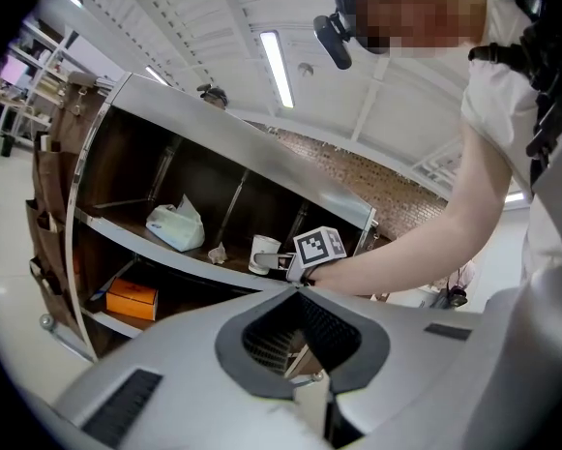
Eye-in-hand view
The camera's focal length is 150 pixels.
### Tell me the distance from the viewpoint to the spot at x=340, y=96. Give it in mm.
about 1427 mm

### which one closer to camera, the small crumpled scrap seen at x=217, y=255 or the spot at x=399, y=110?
the small crumpled scrap seen at x=217, y=255

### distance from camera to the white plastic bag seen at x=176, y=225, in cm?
about 31.7 cm

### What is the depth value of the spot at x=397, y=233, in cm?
about 191.1 cm

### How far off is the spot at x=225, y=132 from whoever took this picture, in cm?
about 22.5 cm

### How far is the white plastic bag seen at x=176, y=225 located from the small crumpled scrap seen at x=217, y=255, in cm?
about 12.3 cm

